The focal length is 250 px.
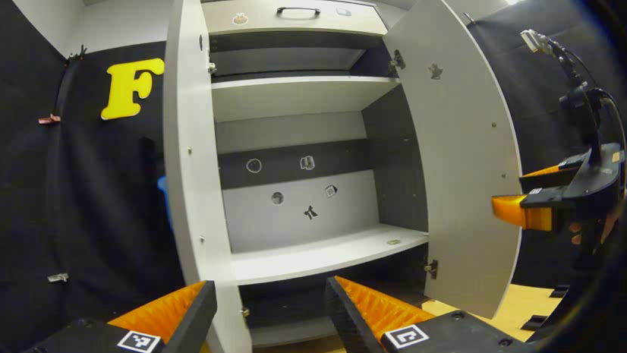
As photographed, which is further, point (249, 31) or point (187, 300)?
point (249, 31)

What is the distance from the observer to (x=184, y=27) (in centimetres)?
20.3

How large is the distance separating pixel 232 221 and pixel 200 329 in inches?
24.95

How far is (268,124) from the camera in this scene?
29.15 inches

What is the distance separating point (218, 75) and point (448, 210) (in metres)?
0.79

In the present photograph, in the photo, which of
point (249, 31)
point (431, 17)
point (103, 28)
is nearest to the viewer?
point (431, 17)

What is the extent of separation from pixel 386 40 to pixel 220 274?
704mm

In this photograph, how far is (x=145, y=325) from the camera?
2.79 inches

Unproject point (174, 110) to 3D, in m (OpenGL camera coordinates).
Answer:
(-0.119, 0.066, -0.179)

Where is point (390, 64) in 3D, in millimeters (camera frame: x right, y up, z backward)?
(221, 330, -570)

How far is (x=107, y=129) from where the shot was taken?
68.8cm

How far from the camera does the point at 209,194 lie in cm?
29.0

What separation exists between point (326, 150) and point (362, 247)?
36.5cm

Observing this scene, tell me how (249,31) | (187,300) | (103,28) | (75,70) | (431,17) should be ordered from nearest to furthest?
(187,300) → (431,17) → (249,31) → (75,70) → (103,28)

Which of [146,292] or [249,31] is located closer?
[249,31]

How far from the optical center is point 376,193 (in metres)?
0.82

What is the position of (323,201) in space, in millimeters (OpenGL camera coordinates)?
(34, -91, -773)

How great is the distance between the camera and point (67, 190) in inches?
22.42

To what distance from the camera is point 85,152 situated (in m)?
0.63

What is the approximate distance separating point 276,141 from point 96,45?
3.737ft

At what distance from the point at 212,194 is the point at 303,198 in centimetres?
45.1

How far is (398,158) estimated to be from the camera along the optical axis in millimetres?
676

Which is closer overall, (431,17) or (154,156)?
(431,17)
